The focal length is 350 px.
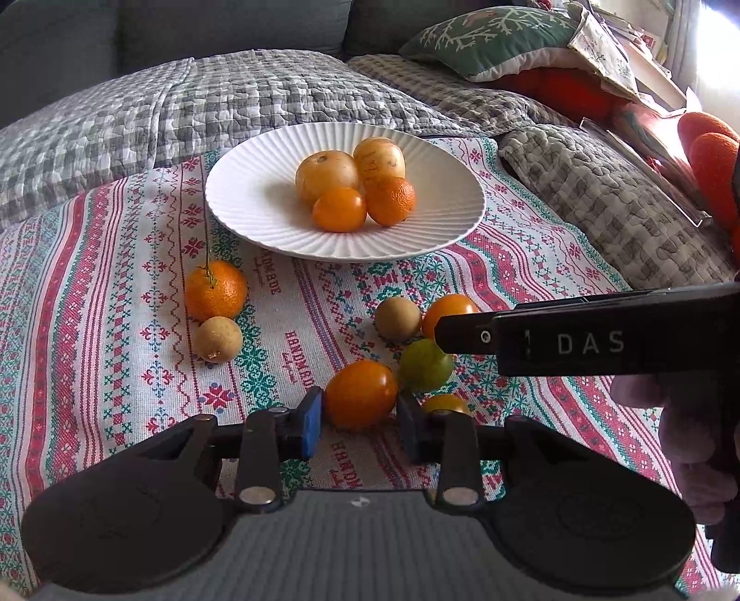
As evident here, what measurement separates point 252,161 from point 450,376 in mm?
233

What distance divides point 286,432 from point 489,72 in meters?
0.569

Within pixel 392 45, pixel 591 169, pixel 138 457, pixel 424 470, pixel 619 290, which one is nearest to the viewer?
pixel 138 457

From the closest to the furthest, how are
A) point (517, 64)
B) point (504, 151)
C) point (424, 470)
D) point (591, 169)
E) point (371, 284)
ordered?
point (424, 470) → point (371, 284) → point (591, 169) → point (504, 151) → point (517, 64)

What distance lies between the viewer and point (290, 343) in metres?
0.193

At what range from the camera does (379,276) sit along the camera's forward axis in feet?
0.722

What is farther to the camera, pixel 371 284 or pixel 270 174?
pixel 270 174

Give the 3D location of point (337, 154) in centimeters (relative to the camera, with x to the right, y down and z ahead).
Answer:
(-1.7, -12.6, 24.7)

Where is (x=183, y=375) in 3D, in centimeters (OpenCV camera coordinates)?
(-9.5, 3.2, 16.8)

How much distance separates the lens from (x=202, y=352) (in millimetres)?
168

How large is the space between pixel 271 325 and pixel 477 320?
0.121 meters

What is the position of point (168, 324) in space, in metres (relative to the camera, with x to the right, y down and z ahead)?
(-0.115, 0.005, 0.185)

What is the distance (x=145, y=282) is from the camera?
0.654 ft

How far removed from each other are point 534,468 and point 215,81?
1.714 ft

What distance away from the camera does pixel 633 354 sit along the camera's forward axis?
68 millimetres

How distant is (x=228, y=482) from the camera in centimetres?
13.5

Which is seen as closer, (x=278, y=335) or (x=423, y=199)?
(x=278, y=335)

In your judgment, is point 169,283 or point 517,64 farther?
point 517,64

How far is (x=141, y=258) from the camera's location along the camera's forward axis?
210 millimetres

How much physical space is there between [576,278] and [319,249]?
0.218m

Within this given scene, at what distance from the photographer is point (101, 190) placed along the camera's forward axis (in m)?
0.252

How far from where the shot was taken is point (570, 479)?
0.190 feet

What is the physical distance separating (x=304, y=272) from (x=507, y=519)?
190 mm
